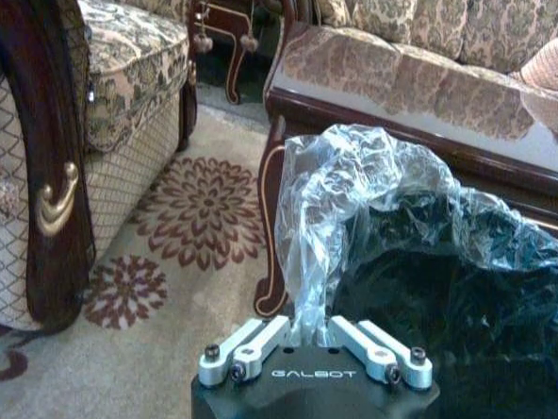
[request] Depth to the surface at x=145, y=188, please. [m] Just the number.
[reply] 1.071
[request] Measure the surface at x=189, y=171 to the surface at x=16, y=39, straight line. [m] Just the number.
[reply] 0.843
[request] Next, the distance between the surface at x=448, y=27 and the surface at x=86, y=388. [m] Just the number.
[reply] 2.430
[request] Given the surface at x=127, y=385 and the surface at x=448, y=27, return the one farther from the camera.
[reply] surface at x=448, y=27
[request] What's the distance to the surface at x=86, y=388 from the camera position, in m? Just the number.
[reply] 0.678
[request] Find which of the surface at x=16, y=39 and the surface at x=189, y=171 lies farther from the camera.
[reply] surface at x=189, y=171
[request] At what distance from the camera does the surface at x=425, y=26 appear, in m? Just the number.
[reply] 2.043
